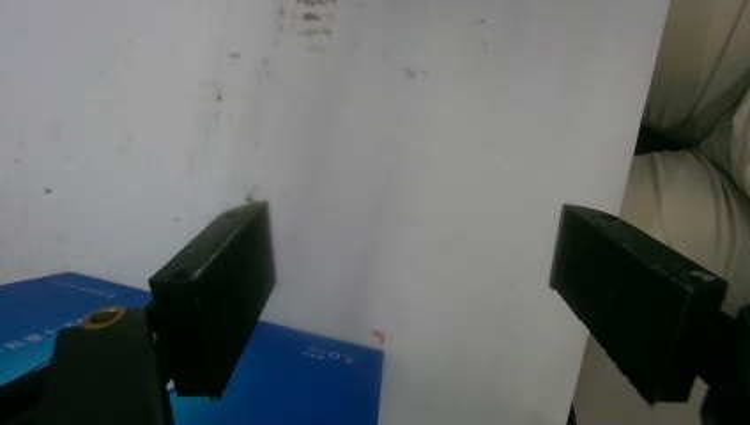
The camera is 27.0 cm above the table.
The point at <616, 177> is 0.0 cm above the table.
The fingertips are 15.7 cm off the table.
